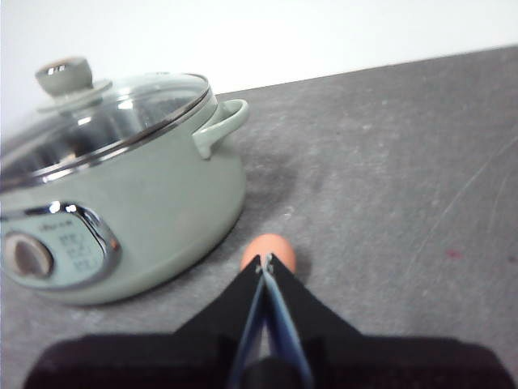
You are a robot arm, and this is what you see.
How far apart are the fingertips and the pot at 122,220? 18.0 cm
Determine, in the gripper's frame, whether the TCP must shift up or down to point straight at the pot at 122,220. down
